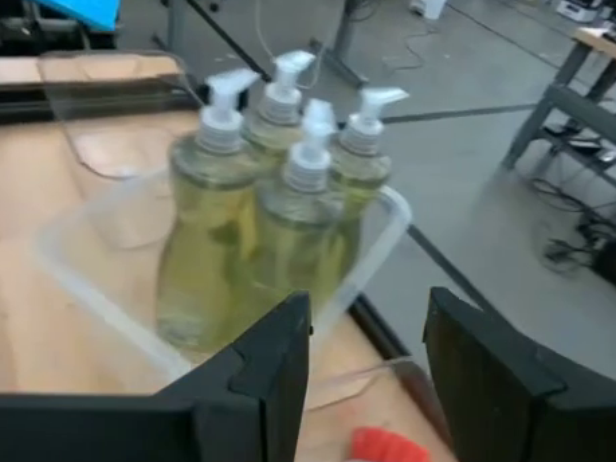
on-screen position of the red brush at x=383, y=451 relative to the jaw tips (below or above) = below
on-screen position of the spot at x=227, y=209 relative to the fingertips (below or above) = above
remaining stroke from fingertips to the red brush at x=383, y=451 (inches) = 6.3
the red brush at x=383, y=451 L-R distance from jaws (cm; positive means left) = -3.7
